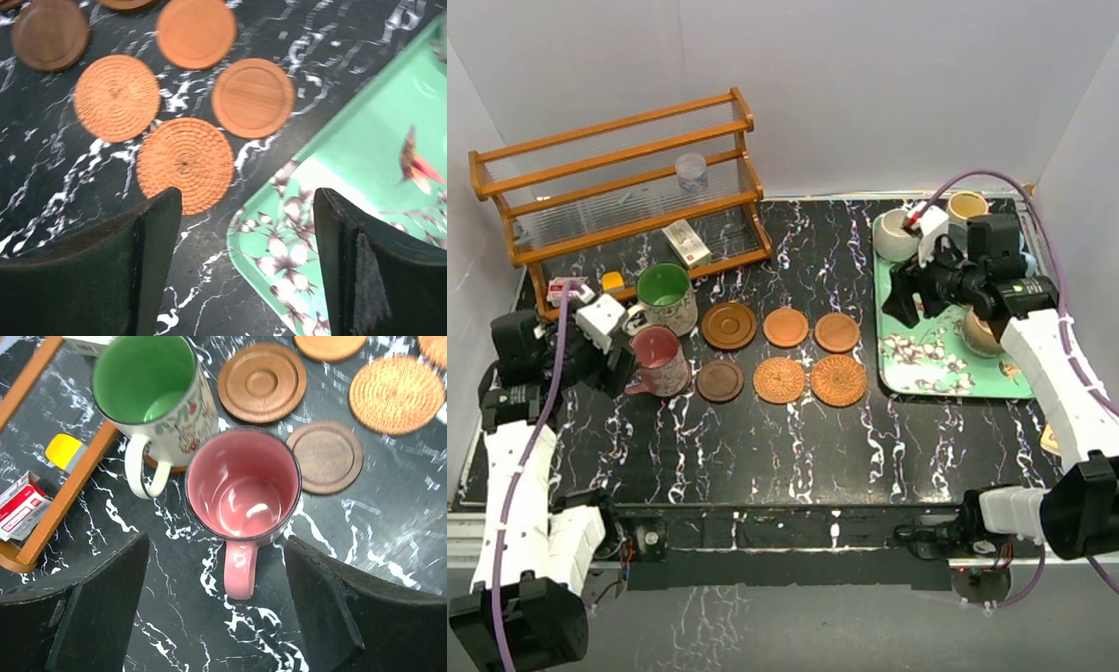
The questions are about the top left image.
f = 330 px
> Where does the green tray near (373,144) sit laterally compared with the fingertips? I need it in cm. Number only. Count right as positive.
12.6
> How much does the wrist need to advance for the fingertips to be even with the green tray near (373,144)? I need it in cm. Number only.
14.7
